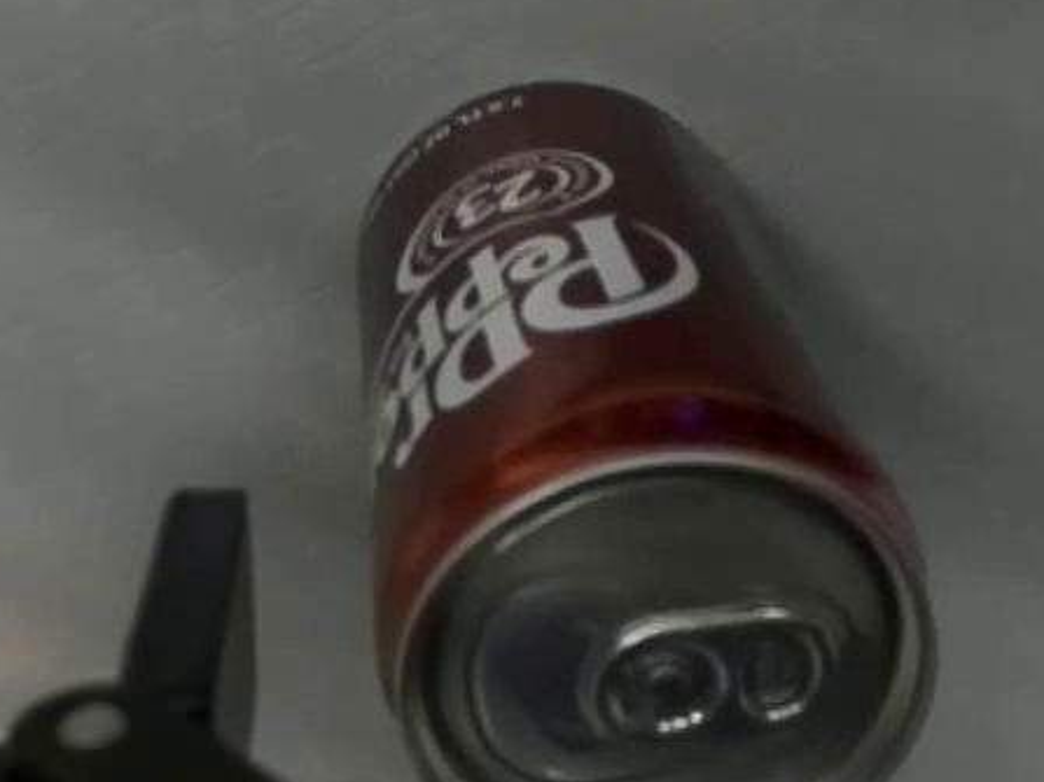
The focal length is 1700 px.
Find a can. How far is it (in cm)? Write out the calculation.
Pixel: (648, 566)
Edges: (377, 578), (822, 396)
Size in pixels = √((822 − 377)² + (578 − 396)²) = 481 px
Real size ≈ 4.8 cm
Distance = focal length × real size / size in pixels = 1700 × 4.8 / 481 = 17.0 cm
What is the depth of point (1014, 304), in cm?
26.9
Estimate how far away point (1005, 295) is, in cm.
26.8
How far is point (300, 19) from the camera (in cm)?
24.3
